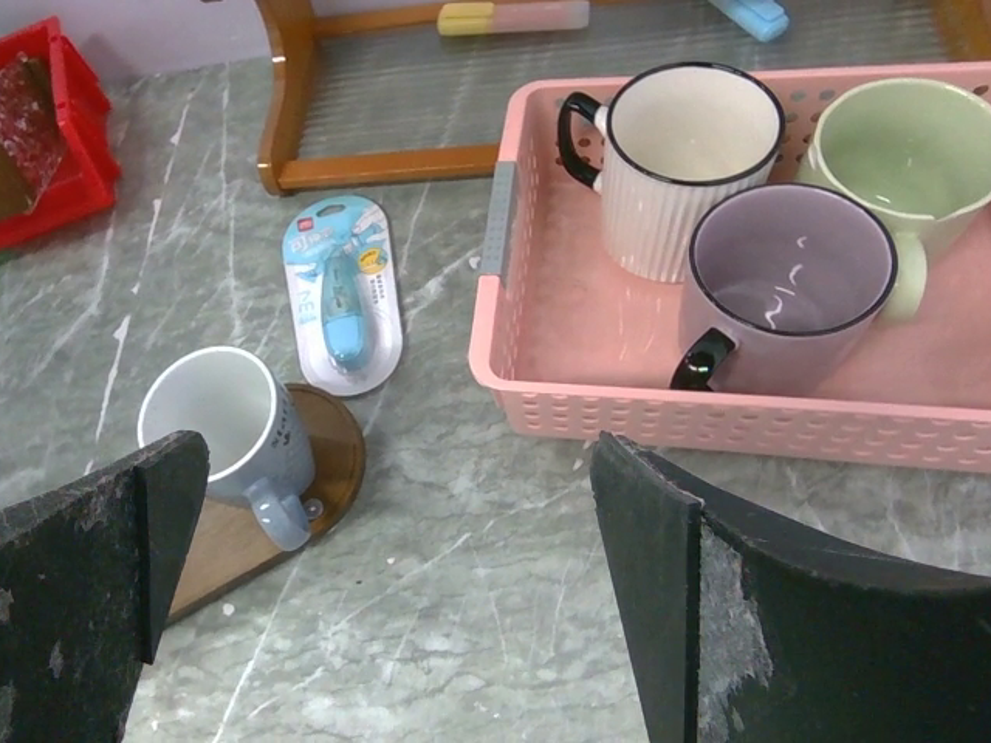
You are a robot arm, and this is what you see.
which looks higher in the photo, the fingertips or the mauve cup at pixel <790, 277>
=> In the photo, the mauve cup at pixel <790, 277> appears higher than the fingertips.
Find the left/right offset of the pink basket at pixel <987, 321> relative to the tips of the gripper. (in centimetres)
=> It comes to 31.6 cm to the right.
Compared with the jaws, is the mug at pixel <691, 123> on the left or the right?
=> Right, as far as I can tell.
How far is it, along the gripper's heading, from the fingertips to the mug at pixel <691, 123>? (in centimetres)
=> 26.3 cm or so.
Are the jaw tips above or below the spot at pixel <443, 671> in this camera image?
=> The jaw tips appear above the spot at pixel <443, 671> in the camera image.
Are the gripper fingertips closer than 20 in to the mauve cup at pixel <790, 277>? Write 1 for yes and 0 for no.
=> 1
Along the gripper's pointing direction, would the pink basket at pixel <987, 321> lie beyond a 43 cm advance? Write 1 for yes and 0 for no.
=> 0
